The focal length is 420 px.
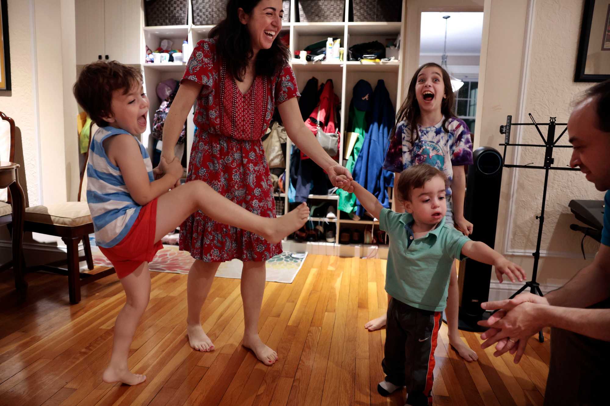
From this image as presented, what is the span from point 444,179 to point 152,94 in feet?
11.7

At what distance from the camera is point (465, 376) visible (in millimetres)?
1768

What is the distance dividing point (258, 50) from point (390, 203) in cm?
223

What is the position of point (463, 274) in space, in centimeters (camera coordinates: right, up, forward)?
(87, -39, 228)

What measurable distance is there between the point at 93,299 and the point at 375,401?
180 cm

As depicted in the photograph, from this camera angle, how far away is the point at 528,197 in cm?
253

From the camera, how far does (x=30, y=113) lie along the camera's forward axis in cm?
293

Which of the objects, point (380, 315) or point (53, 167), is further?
point (53, 167)

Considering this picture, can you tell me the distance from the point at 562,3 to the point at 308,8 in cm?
198

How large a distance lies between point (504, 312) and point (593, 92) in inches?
25.7

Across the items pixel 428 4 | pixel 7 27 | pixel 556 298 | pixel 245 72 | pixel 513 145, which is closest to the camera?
pixel 556 298

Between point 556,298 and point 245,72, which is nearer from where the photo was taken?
point 556,298

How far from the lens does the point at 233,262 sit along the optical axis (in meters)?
3.35

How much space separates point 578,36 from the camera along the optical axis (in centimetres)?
238

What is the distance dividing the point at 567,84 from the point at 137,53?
3.58 meters

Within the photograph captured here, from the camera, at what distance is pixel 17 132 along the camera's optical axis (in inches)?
112

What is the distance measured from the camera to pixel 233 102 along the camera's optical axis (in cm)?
168

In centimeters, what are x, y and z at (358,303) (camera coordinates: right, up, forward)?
(33, -63, 260)

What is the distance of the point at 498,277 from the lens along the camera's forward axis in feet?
4.45

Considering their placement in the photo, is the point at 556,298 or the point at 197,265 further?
the point at 197,265

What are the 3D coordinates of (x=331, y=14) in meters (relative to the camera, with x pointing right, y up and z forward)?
(0.23, 1.63, 3.60)

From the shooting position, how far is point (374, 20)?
11.6 ft

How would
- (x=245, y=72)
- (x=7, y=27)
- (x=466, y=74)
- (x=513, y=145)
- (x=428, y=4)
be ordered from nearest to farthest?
1. (x=245, y=72)
2. (x=513, y=145)
3. (x=7, y=27)
4. (x=428, y=4)
5. (x=466, y=74)
